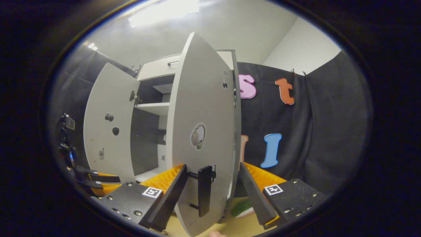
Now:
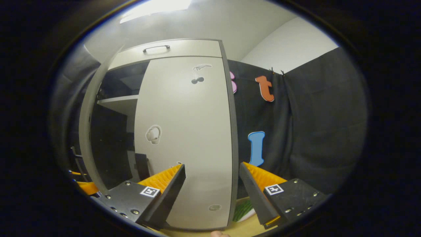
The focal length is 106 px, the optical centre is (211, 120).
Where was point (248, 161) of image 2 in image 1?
[260, 162]
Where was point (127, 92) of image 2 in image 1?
[160, 97]
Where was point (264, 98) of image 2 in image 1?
[283, 101]
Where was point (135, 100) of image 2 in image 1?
[167, 106]
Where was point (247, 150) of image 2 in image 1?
[262, 151]
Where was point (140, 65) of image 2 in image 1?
[168, 77]
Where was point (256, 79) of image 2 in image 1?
[275, 82]
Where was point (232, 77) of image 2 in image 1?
[252, 81]
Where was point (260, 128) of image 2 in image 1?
[277, 130]
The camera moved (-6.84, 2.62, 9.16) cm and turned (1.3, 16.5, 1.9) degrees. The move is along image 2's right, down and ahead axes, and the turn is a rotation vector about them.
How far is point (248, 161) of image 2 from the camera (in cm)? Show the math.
Same point in image 1: (260, 162)
Lens distortion: too large to triangulate
Depth by eye ≈ 67.0 cm
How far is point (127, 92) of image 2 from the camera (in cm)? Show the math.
Same point in image 1: (160, 97)
Lens distortion: too large to triangulate
Depth by eye ≈ 50.7 cm
